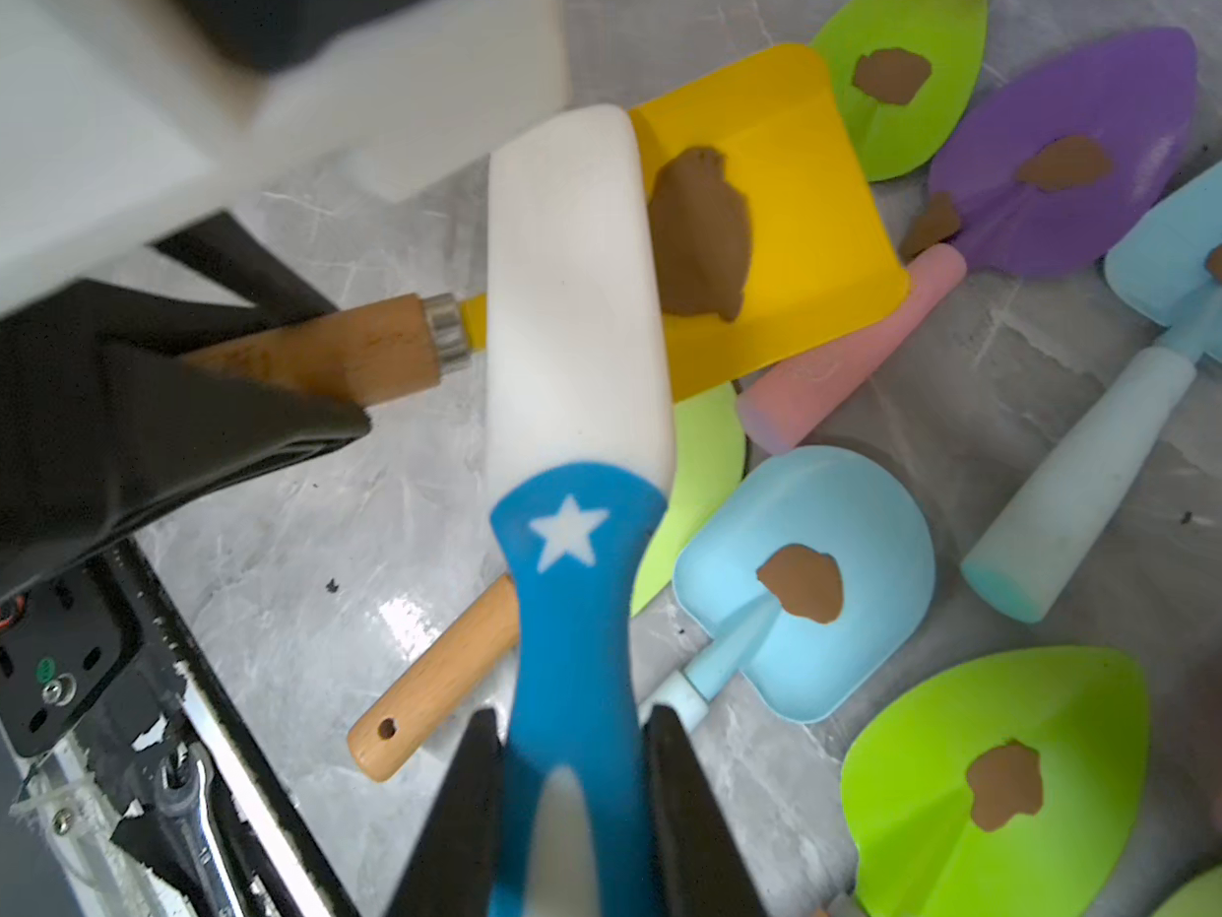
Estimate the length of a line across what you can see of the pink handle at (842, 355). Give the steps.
Actual size ≈ 10.5 cm
Opposite edges: (750, 436), (960, 253)
Size in the image = √((960 - 750)² + (436 - 253)²) = 279 px
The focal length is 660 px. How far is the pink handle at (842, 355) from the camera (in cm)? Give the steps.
Distance = focal length · actual size / size in the image = 660 · 10.5 / 279 = 24.8 cm
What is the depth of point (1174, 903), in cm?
19.5
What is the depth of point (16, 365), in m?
0.078
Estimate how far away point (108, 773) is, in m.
0.298
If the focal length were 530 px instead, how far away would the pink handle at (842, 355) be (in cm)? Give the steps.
Distance = focal length · actual size / size in the image = 530 · 10.5 / 279 = 19.9 cm
